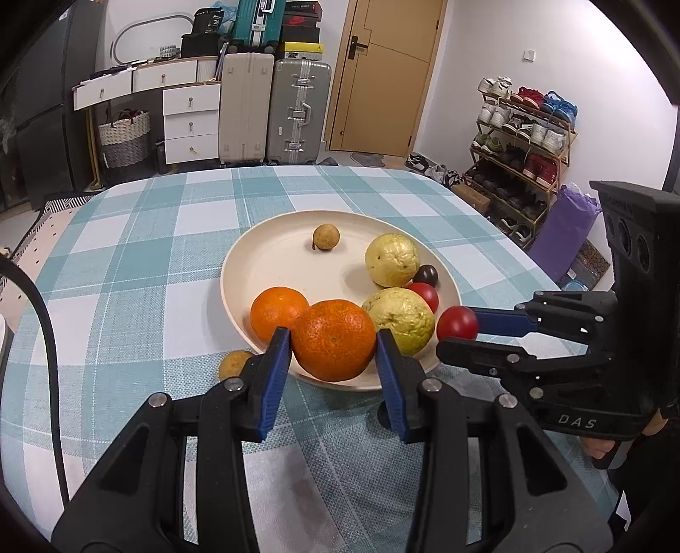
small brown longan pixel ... <326, 237>
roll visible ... No.
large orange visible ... Yes.
